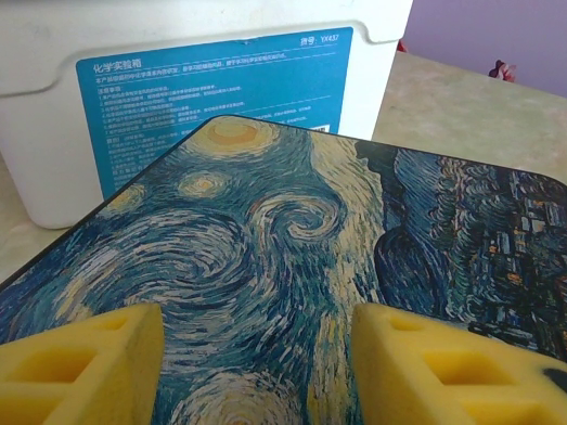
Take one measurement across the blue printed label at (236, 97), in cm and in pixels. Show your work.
Real span ~ 17.9 cm
Edges: (89, 129), (345, 75)
Apparent span = sqrt((345 - 89)**2 + (129 - 75)**2) = 262 px
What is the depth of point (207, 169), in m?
0.193
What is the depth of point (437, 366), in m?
0.068
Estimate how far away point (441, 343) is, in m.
0.069
